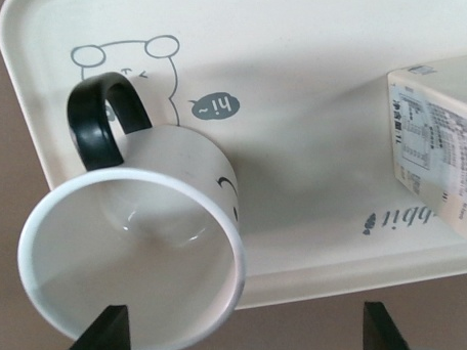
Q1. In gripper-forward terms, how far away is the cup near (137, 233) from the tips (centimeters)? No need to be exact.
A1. 10

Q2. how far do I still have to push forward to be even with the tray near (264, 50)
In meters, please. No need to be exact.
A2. 0.07

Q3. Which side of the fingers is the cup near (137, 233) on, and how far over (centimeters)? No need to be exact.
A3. left: 8

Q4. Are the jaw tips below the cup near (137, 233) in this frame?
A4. yes

